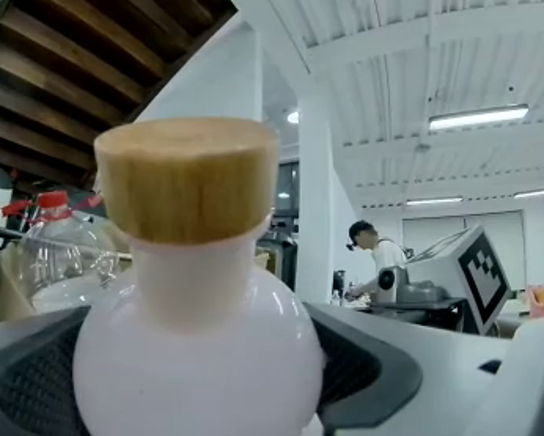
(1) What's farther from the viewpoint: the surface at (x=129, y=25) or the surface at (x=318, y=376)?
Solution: The surface at (x=129, y=25) is more distant.
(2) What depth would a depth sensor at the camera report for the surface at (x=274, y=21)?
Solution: 4.5ft, roughly.
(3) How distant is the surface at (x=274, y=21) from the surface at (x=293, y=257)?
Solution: It's about 5.8ft.
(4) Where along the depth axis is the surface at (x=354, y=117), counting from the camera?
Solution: It's 9.9ft away.
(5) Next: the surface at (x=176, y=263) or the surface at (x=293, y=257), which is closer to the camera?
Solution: I'd say the surface at (x=176, y=263).
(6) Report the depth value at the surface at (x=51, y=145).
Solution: Its depth is about 4.6ft.
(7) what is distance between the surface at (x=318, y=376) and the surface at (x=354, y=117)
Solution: Approximately 11.1ft.
